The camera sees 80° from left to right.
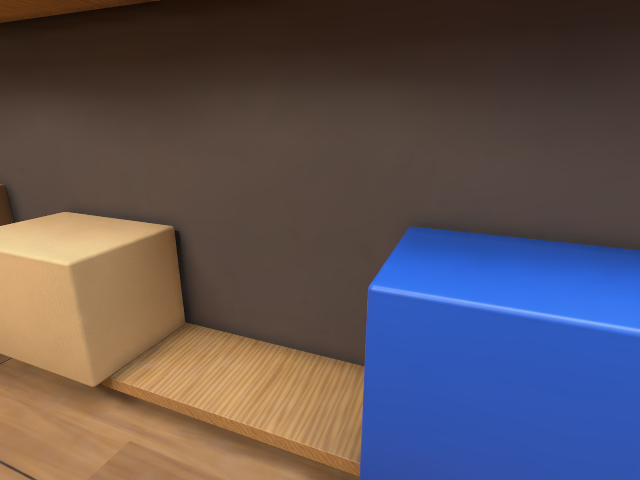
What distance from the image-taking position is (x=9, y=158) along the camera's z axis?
1135 mm

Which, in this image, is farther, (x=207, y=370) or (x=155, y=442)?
(x=207, y=370)

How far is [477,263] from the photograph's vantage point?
0.54m

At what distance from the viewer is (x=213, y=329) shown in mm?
1009

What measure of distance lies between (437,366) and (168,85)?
79.5 centimetres

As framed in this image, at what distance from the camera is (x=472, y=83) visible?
62.4 centimetres

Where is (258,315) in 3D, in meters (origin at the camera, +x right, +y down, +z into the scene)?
(-0.152, 0.187, 0.939)

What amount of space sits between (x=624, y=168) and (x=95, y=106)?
1.11m

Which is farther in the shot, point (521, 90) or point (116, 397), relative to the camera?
point (116, 397)

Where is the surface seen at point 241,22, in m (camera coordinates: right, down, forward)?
(-0.154, -0.426, 0.744)

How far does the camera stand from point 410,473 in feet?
1.72

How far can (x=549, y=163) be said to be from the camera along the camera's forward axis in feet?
2.02

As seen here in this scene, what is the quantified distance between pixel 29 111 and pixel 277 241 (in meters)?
0.81

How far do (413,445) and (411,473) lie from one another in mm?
49

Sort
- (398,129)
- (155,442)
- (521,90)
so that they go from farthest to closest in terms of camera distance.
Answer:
(155,442) > (398,129) > (521,90)

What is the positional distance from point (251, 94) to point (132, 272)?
0.47m

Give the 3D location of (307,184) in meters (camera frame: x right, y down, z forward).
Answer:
(-0.026, -0.115, 0.788)

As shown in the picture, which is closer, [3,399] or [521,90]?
[521,90]

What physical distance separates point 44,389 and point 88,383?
0.22 m

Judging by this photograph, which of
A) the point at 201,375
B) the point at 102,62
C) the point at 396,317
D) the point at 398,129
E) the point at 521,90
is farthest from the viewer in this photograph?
the point at 102,62

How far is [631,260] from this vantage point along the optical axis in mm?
552

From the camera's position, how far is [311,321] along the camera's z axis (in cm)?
88.3

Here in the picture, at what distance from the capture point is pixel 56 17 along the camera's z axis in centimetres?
91.5
